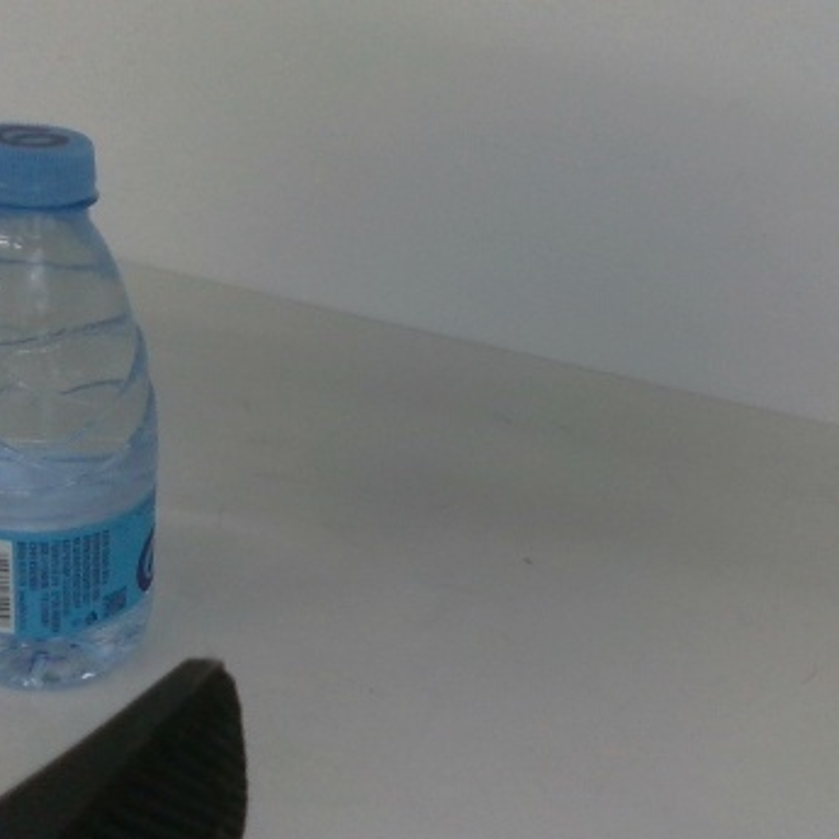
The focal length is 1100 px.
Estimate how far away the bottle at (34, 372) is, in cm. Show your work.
Actual size ≈ 16.7 cm
Opposite edges: (27, 126), (45, 687)
Apparent size = √((45 - 27)² + (687 - 126)²) = 561 px
Distance from the camera = focal length × actual size / apparent size = 1100 × 16.7 / 561 = 32.7 cm
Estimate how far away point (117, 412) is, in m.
0.32
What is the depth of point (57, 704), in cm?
34.1
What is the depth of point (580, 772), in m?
0.36
